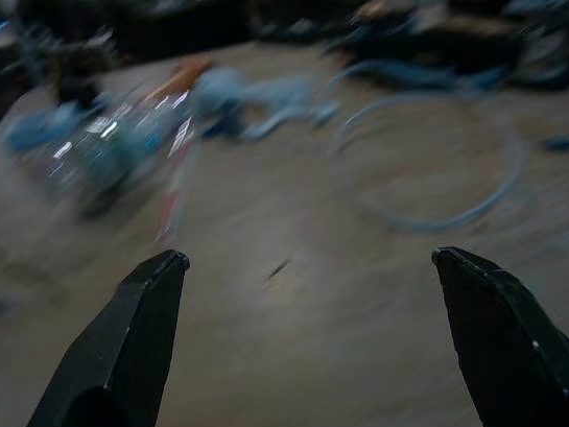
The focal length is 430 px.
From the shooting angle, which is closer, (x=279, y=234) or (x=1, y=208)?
(x=279, y=234)

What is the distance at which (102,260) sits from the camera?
0.328m

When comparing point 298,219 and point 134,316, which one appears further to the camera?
point 298,219

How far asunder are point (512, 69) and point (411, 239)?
28.9 centimetres

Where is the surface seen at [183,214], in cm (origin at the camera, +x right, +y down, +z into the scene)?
(-8.5, 0.1, 35.9)

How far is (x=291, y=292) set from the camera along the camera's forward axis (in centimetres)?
27.3

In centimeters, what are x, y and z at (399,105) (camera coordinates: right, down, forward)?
(12.3, -11.5, 45.4)

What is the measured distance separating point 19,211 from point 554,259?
0.444 meters

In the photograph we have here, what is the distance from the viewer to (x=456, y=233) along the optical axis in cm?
29.2

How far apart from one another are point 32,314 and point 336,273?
0.210 meters

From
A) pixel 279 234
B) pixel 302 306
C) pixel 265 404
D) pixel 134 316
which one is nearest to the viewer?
pixel 134 316

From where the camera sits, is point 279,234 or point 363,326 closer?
point 363,326

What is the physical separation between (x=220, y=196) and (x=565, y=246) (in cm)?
25.6

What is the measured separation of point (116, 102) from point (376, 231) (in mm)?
434

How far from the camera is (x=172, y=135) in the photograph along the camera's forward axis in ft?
1.570

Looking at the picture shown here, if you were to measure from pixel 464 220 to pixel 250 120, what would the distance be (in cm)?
26.5

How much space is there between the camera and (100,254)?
33.4 centimetres

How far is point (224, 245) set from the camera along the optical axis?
1.048 ft

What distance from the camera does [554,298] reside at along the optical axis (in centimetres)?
23.9

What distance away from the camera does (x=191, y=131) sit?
478 millimetres

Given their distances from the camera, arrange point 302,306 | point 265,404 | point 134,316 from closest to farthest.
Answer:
point 134,316, point 265,404, point 302,306

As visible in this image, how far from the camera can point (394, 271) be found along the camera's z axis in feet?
0.896

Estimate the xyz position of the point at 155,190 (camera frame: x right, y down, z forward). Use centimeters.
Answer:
(-12.0, -2.2, 39.6)
